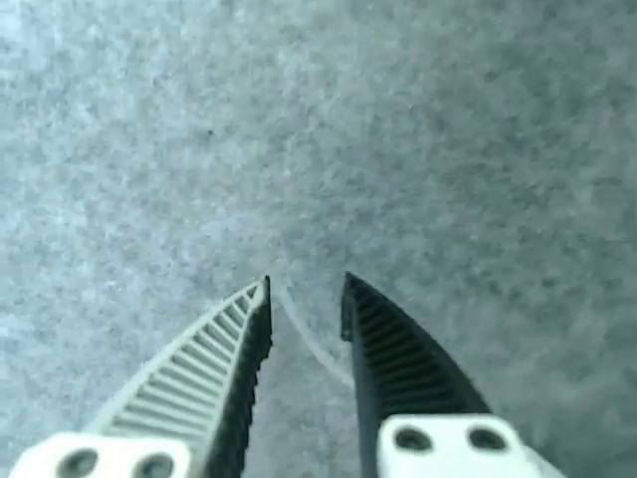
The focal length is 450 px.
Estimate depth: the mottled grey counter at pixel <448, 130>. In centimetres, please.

Approx. 13.8 centimetres

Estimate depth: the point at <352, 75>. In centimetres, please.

Approx. 13.7 centimetres

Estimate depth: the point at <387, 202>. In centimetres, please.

Approx. 14.3 centimetres

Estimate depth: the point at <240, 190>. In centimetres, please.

Approx. 14.5 centimetres

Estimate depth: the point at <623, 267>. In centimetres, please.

Approx. 14.3 centimetres

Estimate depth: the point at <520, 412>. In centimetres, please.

Approx. 15.4 centimetres

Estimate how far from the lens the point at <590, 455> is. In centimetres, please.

Approx. 15.6 centimetres

